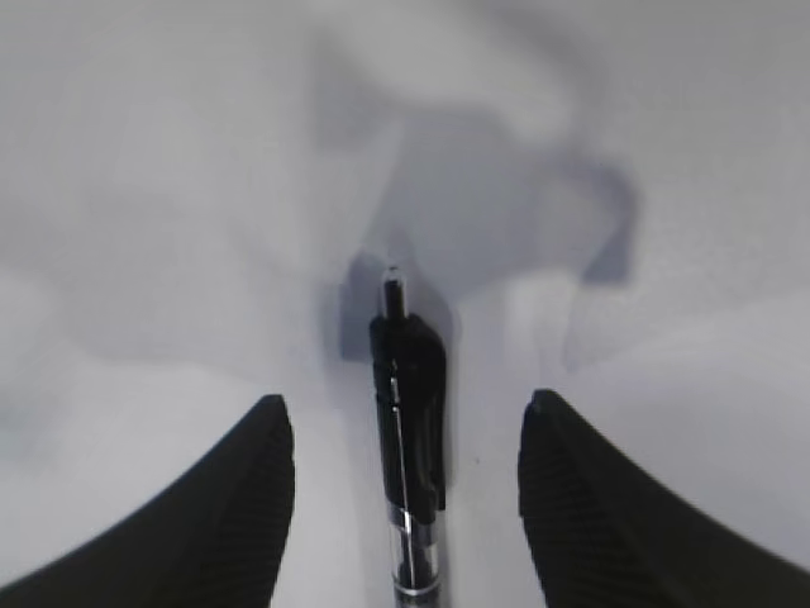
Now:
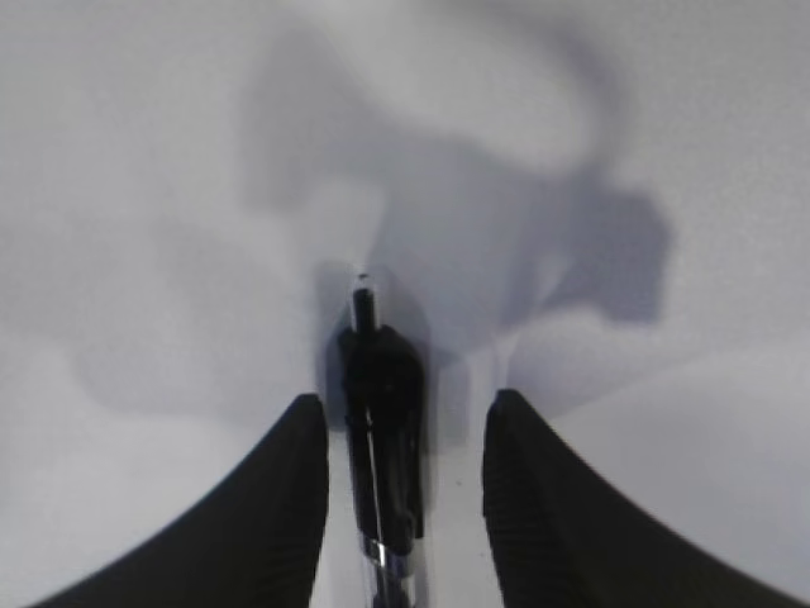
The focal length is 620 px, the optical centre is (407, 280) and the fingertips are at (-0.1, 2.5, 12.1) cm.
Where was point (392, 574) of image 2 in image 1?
[417, 541]
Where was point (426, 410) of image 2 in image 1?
[448, 391]
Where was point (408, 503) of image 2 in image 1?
[431, 476]
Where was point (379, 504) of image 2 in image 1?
[405, 476]
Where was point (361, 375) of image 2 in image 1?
[389, 358]
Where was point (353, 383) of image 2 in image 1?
[384, 364]
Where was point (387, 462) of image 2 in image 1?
[414, 438]
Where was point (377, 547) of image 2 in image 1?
[404, 516]
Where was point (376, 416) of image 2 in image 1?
[403, 395]
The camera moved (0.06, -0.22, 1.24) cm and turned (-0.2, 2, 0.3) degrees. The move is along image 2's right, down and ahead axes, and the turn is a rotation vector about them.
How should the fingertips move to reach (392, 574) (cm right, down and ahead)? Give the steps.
Match in image 1: (417, 541)
Lens distortion: small
With the camera's turn undone = (417, 541) rotated by (0.2, -2, -0.3) degrees = (397, 538)
Parallax in y = 538 − 574 = -36 px
Pixels from centre = 538 − 280 = 258 px
Depth = (focal length × move down − pixels from centre × move ahead) / parallax = (620 × (-0.22) − 258 × 1.24) / (-36) = (-136.4 − 319.92) / (-36) = -456.32 / (-36) = 12.7 cm
Right of the camera = (x − centre x) × depth / focal length = (392 − 407) × 12.7 / 620 = -0.3 cm
Down from the camera = (y − centre y) × depth / focal length = (574 − 280) × 12.7 / 620 = 6.0 cm
From the fingertips = (right, down, depth) − fingertips = (-0.3, 6.0, 12.7) − (-0.1, 2.5, 12.1) = (-0.2, 3.5, 0.6) cm
Would the fingertips close on that exact spot? no
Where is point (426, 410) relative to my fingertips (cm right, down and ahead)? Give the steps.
Match in image 1: (448, 391)
Lens distortion: small
With the camera's turn undone = (448, 391) rotated by (0.2, -2, -0.3) degrees = (427, 388)
Parallax in y = 388 − 410 = -22 px
Pixels from centre = 388 − 280 = 108 px
Depth = (focal length × move down − pixels from centre × move ahead) / parallax = (620 × (-0.22) − 108 × 1.24) / (-22) = (-136.4 − 133.92) / (-22) = -270.32 / (-22) = 12.3 cm
Right of the camera = (x − centre x) × depth / focal length = (426 − 407) × 12.3 / 620 = 0.4 cm
Down from the camera = (y − centre y) × depth / focal length = (410 − 280) × 12.3 / 620 = 2.6 cm
From the fingertips = (right, down, depth) − fingertips = (0.4, 2.6, 12.3) − (-0.1, 2.5, 12.1) = (0.5, 0.1, 0.2) cm
Would the fingertips close on that exact spot? yes
